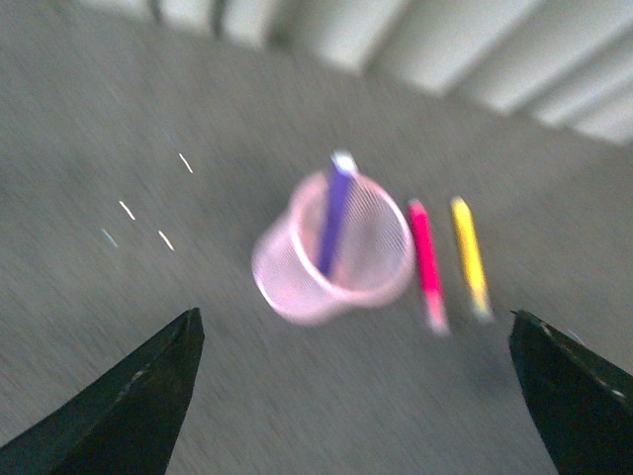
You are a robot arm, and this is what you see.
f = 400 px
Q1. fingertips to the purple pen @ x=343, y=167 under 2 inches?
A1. no

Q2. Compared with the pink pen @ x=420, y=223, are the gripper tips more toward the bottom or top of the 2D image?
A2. bottom

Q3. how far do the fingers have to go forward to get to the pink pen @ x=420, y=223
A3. 11.3 inches

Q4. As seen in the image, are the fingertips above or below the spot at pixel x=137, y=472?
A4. above

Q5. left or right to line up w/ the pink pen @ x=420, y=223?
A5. right

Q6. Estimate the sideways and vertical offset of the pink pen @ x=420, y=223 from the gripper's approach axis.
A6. right 3.9 inches, then down 4.6 inches

